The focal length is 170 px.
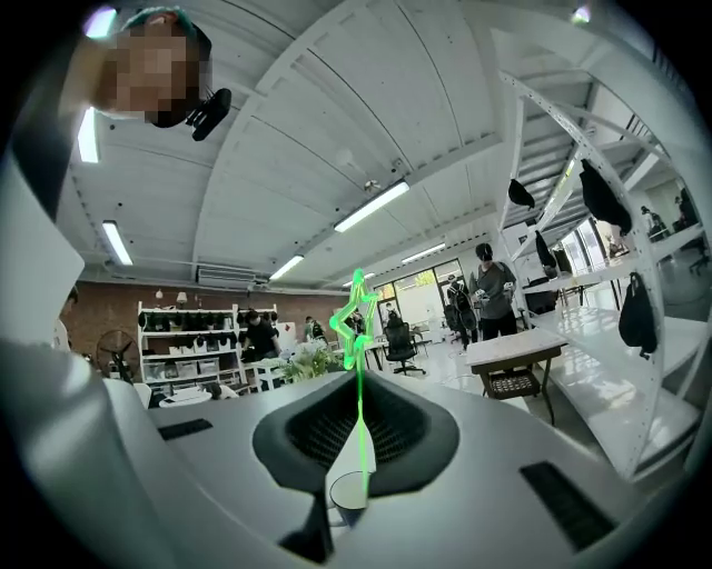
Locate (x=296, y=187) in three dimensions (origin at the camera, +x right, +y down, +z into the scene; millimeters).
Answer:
(-1043, -1658, 2534)

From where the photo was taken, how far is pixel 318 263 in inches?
230.08

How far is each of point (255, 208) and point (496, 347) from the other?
4081mm

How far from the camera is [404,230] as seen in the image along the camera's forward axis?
15.967ft

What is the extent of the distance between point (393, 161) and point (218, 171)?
2.70 meters

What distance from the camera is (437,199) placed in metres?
3.65

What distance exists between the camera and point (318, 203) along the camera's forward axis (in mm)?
3073

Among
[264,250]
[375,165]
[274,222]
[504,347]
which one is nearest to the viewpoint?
[504,347]

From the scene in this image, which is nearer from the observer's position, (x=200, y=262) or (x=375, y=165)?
(x=375, y=165)

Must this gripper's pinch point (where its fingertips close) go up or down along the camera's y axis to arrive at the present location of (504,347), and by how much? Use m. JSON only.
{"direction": "down", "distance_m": 0.540}

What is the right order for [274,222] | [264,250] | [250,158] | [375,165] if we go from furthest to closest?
[264,250] > [274,222] > [375,165] > [250,158]

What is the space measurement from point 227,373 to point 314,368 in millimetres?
4761

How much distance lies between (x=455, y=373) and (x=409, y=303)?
3541 millimetres

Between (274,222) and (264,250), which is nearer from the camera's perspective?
(274,222)

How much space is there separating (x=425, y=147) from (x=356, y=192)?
1470mm

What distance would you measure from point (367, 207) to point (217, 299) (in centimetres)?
525.3

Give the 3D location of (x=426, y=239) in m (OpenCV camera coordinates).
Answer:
(2.210, -1.473, 5.140)

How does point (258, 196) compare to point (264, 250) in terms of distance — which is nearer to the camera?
point (258, 196)

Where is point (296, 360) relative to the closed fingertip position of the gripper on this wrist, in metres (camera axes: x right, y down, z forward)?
(-0.209, 0.213, 0.438)

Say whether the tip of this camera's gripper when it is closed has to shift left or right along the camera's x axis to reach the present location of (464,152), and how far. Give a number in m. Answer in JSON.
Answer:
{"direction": "right", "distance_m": 1.776}

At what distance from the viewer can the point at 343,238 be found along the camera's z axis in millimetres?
4544

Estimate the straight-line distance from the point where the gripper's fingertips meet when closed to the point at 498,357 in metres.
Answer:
1.62

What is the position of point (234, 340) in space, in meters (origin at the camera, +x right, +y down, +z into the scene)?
(-3.537, 1.591, 4.064)

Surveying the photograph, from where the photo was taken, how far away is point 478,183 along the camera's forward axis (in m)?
3.15

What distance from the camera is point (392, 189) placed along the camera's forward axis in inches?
94.64

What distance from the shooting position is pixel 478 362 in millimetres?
1158

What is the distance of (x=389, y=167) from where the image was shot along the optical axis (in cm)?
252.3
